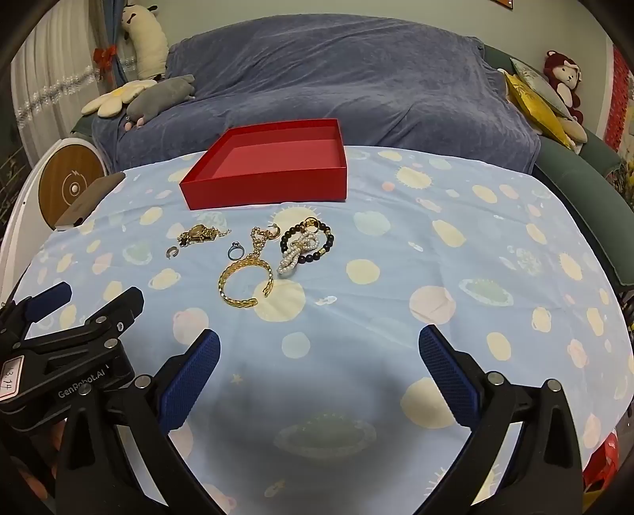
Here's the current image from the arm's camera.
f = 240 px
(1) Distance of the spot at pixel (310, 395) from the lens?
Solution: 0.168 meters.
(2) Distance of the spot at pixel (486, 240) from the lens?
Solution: 0.274 meters.
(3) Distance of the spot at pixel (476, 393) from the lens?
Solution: 0.057 meters.
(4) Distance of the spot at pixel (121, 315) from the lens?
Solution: 0.103 meters.
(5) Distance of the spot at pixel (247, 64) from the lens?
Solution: 0.980 meters.
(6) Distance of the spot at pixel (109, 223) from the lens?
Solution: 0.335 meters.
